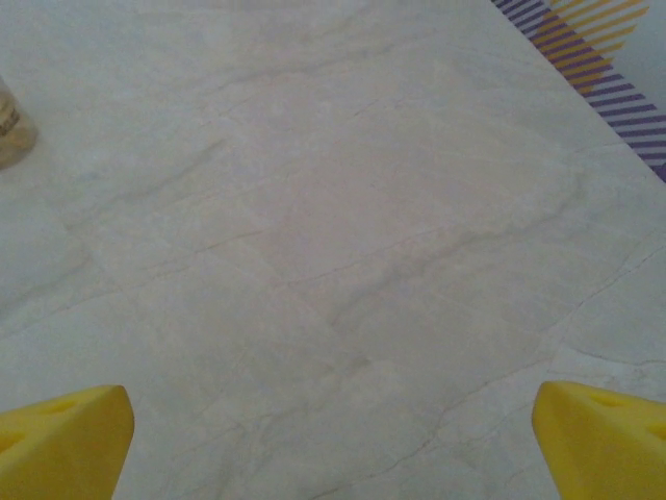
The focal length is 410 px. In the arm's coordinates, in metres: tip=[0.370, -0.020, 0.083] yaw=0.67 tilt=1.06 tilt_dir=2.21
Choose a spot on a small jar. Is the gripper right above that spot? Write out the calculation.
Small jar: at (17, 127)
Spot straight below the gripper: (325, 454)
Offset right in the picture ≈ -0.167 m
Offset up in the picture ≈ 0.154 m
Picture right, in the arm's axes = (cos(yaw), sin(yaw)) = (cos(0.67), sin(0.67)) = (0.784, 0.621)
Picture up, in the arm's axes = (-sin(yaw), cos(yaw)) = (-0.621, 0.784)
Move = offset right × picture right + offset up × picture up = -0.167 × (0.784, 0.621) + 0.154 × (-0.621, 0.784) = (-0.227, 0.017) m
Goal = tip + move = (0.370, -0.020) + (-0.227, 0.017) = (0.143, -0.003) m
Length of the move = √((-0.227)² + 0.017²) = 0.228 m
Lined up (within 0.02 m)? 0.228 ≥ 0.02, so no
